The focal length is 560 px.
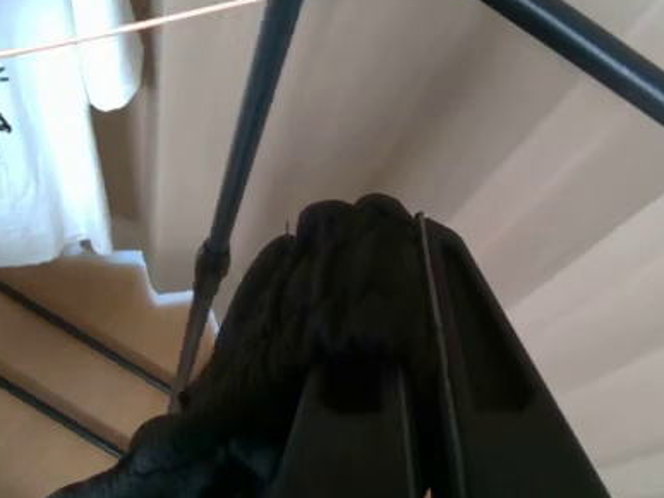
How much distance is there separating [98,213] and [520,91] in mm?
718

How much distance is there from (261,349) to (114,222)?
3.901 ft

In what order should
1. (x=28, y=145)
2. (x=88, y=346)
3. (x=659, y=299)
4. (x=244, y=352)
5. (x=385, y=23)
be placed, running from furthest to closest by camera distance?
(x=88, y=346) > (x=28, y=145) > (x=659, y=299) > (x=385, y=23) > (x=244, y=352)

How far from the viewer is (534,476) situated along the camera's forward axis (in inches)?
2.92

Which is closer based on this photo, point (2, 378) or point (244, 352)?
point (244, 352)

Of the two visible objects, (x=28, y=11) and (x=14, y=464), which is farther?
(x=14, y=464)

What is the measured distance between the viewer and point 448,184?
2.349ft

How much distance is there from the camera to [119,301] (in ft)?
4.51

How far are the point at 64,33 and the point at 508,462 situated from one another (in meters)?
0.70

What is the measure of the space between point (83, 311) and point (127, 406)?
24.8 cm

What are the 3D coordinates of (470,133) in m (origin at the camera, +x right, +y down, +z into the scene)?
(0.162, -0.133, 0.648)

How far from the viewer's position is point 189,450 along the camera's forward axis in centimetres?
9.7

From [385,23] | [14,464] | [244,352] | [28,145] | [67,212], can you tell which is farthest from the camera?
[14,464]

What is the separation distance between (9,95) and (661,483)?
125.6cm

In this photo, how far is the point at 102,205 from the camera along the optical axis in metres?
0.96

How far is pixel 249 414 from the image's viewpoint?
0.309ft

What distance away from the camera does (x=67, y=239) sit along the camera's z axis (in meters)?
1.03

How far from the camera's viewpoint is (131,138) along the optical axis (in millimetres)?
930

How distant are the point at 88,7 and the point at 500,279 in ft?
2.04

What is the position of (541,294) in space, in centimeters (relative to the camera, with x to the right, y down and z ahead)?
(30.0, 6.5, 78.7)

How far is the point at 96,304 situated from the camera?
1.36 meters

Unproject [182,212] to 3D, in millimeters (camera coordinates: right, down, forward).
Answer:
(-278, -68, 1083)

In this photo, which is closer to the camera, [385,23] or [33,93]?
[385,23]
